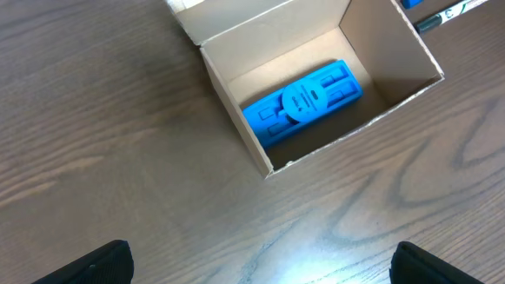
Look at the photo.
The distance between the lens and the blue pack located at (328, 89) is 13.3 inches.
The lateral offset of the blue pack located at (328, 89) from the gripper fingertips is 3.2 inches right.
